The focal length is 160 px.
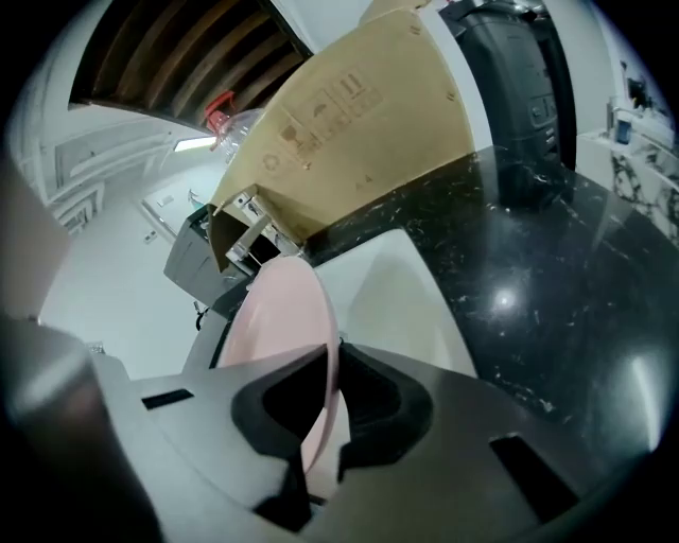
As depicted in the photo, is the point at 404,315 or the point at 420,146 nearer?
the point at 404,315

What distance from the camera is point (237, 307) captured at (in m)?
0.396

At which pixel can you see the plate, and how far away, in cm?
[279,328], 16.6 cm

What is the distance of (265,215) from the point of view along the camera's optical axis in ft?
0.901

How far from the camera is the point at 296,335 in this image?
0.148m

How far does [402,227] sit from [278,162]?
240 mm

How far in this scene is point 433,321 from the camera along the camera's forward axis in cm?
11.6

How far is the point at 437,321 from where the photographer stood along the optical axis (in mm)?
114

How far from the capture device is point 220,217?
37.7 centimetres

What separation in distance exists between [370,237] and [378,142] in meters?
0.166

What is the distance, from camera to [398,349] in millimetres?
121

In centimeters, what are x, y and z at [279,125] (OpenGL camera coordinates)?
(-9.8, 22.8, -19.8)

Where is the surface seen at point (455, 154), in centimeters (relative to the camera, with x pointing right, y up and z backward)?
(22.7, 22.4, -23.6)

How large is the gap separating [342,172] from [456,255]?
236 mm

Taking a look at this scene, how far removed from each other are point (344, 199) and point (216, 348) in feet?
1.507

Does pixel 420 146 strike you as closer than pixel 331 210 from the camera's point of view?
Yes

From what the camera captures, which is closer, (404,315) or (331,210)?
(404,315)

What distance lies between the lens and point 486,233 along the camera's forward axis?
129 millimetres

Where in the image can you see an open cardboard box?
(351, 117)
